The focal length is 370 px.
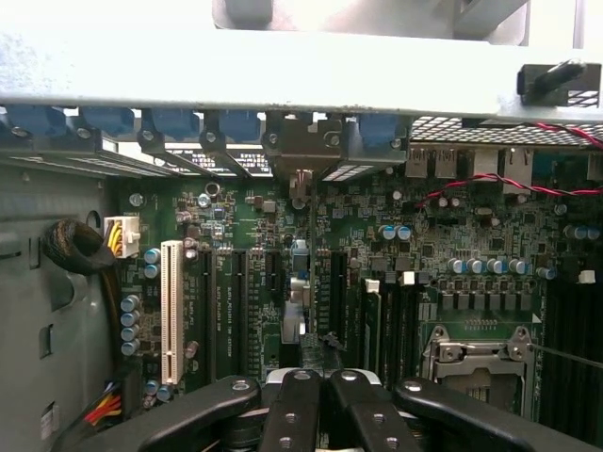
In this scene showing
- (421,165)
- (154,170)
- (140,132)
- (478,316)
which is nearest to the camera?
(140,132)

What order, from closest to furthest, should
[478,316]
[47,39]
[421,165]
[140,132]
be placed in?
[47,39] → [140,132] → [421,165] → [478,316]

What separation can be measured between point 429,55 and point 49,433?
0.222m

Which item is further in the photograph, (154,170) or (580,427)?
(580,427)

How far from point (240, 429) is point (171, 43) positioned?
3.57 inches

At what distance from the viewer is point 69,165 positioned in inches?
5.96

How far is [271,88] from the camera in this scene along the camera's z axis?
81mm

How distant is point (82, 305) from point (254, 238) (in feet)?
0.338

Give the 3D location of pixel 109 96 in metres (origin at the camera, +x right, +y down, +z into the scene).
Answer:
(-0.042, -0.029, 0.080)

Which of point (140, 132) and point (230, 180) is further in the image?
point (230, 180)

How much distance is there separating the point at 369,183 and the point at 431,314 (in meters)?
0.094

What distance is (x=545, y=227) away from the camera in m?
0.240

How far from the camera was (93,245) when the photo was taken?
0.614 ft

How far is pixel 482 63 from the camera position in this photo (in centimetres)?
8.2

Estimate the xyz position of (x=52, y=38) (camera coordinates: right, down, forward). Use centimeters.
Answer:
(-5.3, -4.1, 7.8)

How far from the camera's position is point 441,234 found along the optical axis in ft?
0.777

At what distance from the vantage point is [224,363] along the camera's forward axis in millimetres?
235

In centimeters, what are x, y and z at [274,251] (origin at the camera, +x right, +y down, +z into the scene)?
(-1.6, 1.3, 23.0)

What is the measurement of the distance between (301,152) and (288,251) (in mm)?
119

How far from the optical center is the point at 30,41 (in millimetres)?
78

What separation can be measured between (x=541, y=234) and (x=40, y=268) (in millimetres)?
285

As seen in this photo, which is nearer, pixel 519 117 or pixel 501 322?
pixel 519 117

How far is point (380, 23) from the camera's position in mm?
245
